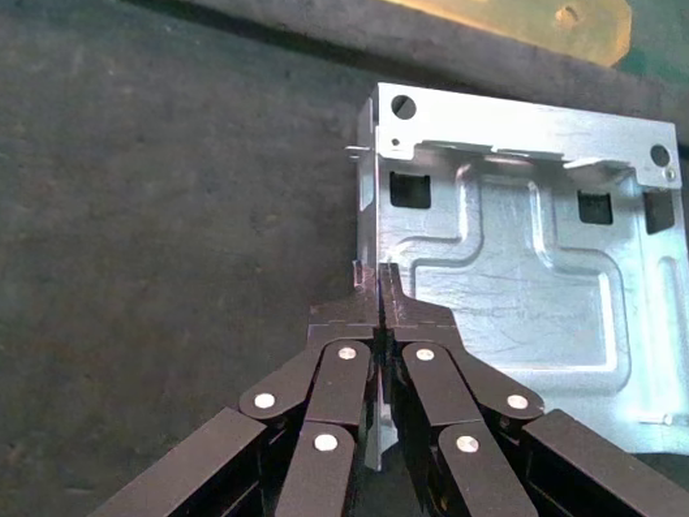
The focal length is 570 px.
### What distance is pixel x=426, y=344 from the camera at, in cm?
12.1

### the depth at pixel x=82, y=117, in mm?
167

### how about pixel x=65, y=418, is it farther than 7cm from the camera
yep

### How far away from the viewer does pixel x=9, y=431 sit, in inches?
5.9

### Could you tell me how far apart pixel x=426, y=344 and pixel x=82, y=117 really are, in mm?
121

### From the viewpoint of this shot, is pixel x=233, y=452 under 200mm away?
yep

